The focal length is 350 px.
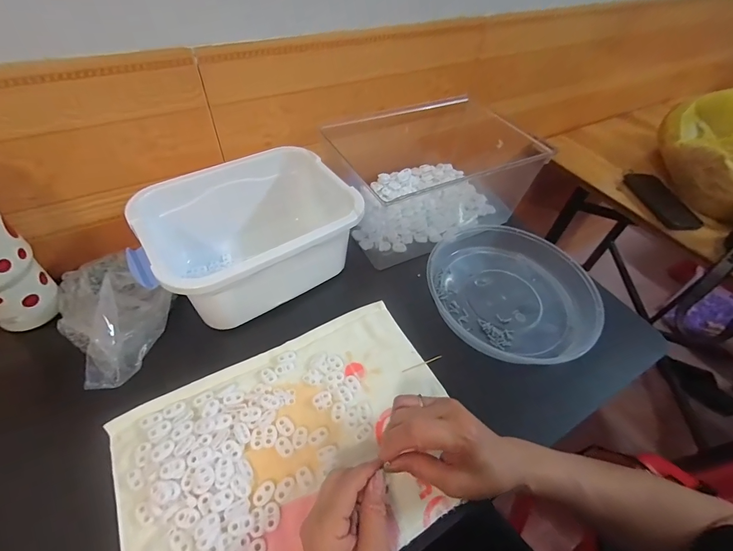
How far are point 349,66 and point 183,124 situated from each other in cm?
23.5

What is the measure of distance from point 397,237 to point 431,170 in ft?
0.59

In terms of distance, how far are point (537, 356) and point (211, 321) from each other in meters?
0.41

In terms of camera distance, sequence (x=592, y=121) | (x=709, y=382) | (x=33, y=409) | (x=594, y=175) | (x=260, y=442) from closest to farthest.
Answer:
(x=260, y=442) → (x=33, y=409) → (x=594, y=175) → (x=592, y=121) → (x=709, y=382)

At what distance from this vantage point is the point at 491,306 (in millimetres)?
500

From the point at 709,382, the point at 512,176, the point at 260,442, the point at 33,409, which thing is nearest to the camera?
the point at 260,442

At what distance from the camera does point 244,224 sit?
0.54m

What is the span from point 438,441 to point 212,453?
0.22 m

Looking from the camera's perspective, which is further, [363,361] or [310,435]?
[363,361]

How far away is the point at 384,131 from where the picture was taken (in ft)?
1.97

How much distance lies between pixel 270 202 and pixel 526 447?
464 mm

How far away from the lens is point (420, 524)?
0.33 m

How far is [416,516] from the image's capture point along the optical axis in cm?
32.9

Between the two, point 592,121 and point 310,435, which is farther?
point 592,121

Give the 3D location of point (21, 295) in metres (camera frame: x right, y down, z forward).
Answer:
(-0.402, 0.024, 0.405)

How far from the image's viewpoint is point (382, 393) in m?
0.40

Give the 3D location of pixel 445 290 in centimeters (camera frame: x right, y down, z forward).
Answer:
(11.6, 2.2, 50.8)

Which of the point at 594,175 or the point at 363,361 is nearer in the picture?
the point at 363,361

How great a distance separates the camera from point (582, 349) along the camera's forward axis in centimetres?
42.9

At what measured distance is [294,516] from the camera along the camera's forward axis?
322mm

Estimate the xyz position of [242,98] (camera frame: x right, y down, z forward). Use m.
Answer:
(-0.164, -0.234, 0.459)

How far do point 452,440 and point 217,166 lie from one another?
0.45 meters

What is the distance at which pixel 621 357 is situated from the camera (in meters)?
0.45
